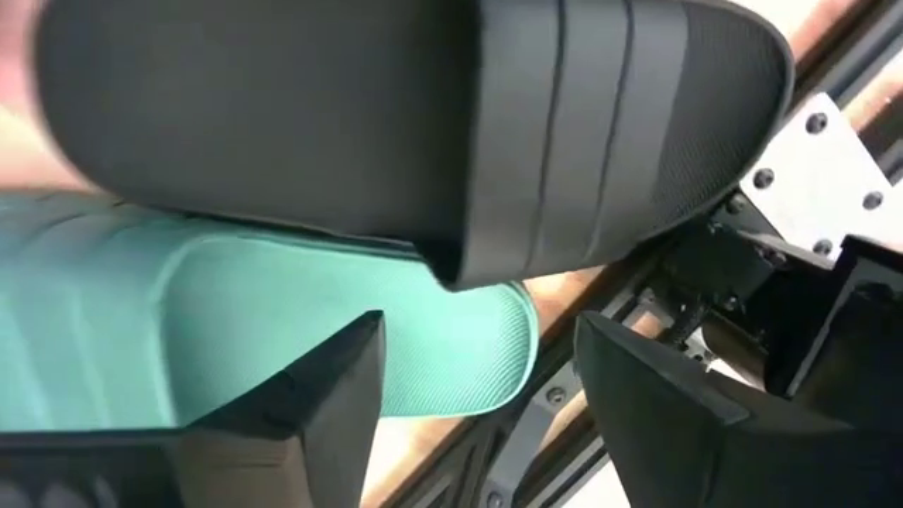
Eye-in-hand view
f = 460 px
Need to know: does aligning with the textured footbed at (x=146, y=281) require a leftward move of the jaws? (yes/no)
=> yes
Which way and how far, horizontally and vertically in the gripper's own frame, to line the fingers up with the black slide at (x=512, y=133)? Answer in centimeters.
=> 0.8 cm to the right, 4.1 cm up
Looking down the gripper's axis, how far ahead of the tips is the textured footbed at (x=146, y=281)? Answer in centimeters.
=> around 2.5 cm
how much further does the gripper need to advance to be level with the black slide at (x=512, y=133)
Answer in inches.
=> around 1.6 in
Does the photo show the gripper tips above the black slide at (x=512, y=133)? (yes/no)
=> no
